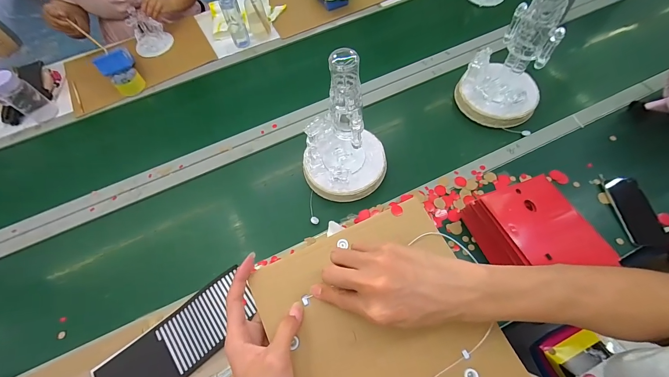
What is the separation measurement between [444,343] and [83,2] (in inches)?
59.62

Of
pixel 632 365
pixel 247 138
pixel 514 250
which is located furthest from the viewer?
pixel 247 138

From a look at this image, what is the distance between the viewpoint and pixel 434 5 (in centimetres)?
115.0

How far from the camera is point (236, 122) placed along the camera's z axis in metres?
1.119

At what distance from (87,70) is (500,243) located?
4.452 ft

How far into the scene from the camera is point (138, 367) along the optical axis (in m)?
0.596

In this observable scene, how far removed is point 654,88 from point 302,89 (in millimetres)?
1069

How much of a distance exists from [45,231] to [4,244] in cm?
10.9

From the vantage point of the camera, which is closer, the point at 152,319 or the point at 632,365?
the point at 632,365

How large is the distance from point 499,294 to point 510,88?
75.1 centimetres

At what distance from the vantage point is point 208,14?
1.149 meters

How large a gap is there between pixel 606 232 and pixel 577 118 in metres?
0.340

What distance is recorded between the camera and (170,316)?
639mm

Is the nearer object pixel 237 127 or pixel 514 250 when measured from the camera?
pixel 514 250

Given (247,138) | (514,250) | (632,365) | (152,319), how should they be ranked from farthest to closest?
(247,138) > (152,319) > (514,250) > (632,365)

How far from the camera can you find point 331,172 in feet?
2.269

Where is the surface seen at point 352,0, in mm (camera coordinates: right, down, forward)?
(66, -701, 1117)

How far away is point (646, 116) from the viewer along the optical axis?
2.611 ft

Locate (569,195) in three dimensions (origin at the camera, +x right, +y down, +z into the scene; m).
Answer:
(0.578, 0.017, 0.735)

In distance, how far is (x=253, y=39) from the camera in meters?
1.056

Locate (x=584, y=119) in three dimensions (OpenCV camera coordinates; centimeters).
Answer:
(69.1, -19.1, 82.6)

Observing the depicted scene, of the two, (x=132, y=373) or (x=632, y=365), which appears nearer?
(x=632, y=365)

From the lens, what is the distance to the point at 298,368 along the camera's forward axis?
0.940 feet
